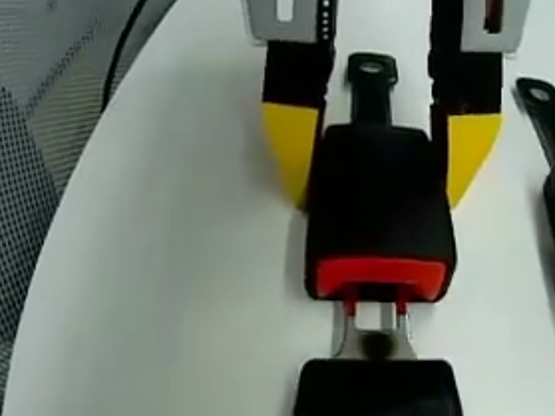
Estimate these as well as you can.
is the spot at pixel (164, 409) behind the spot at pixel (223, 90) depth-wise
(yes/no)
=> No.
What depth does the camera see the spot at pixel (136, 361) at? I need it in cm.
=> 14.1
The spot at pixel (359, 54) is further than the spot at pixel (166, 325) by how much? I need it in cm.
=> 8.0
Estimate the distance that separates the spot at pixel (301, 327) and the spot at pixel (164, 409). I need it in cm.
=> 5.7
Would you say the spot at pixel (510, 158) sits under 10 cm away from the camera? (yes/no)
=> No.
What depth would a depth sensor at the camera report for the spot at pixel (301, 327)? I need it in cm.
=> 14.4
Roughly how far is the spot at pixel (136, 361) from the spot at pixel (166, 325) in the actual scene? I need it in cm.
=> 1.8
